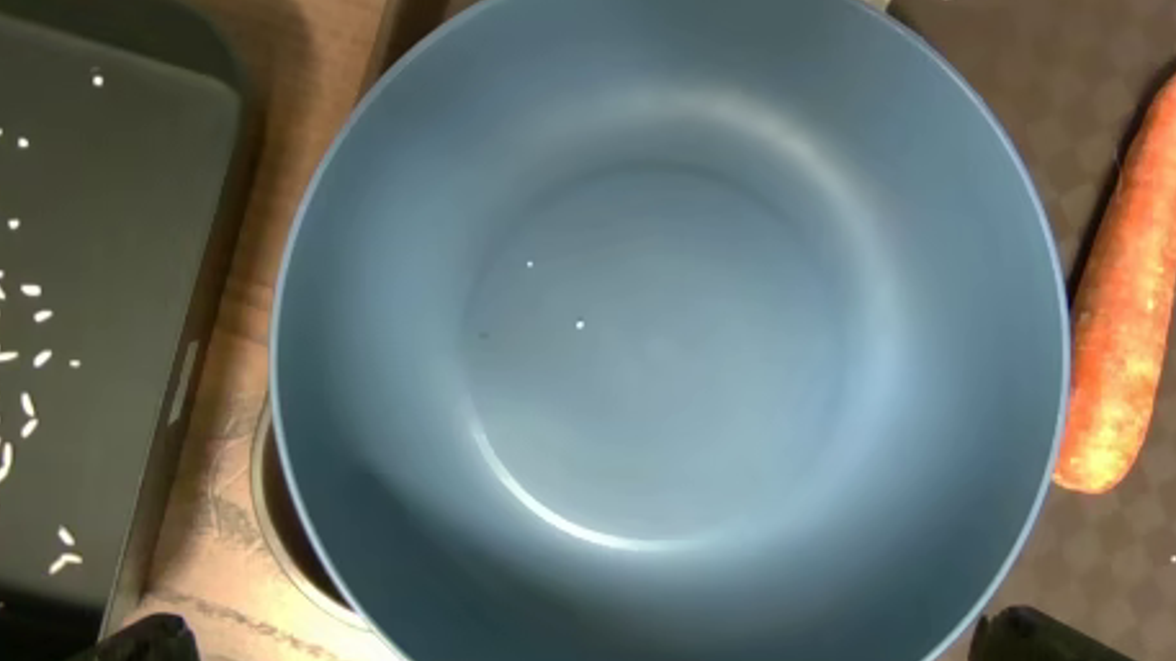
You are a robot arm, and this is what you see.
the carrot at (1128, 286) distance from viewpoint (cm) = 24
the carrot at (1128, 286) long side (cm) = 13
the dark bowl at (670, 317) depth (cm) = 25
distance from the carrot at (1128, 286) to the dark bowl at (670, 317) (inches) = 5
